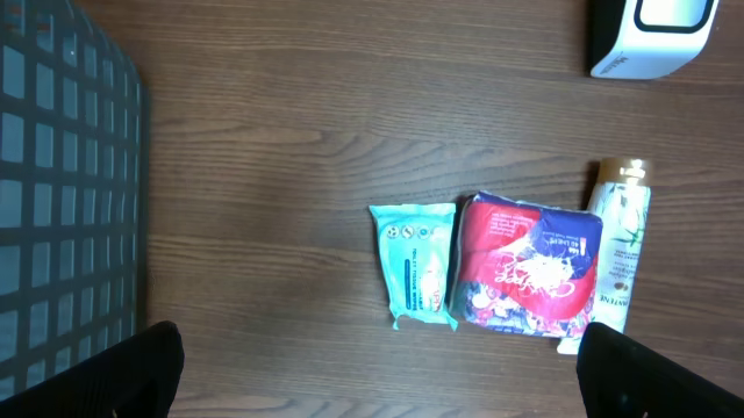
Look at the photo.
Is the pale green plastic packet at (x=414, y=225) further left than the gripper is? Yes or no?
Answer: No
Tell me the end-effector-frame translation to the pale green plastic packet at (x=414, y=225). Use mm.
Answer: 41 mm right, 109 mm down and 264 mm forward
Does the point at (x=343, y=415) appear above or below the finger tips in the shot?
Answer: Below
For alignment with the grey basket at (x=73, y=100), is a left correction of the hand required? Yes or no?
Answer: Yes
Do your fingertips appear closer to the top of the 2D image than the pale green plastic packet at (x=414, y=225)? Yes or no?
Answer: No
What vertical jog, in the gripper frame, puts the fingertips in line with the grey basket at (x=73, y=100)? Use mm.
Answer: 28 mm up
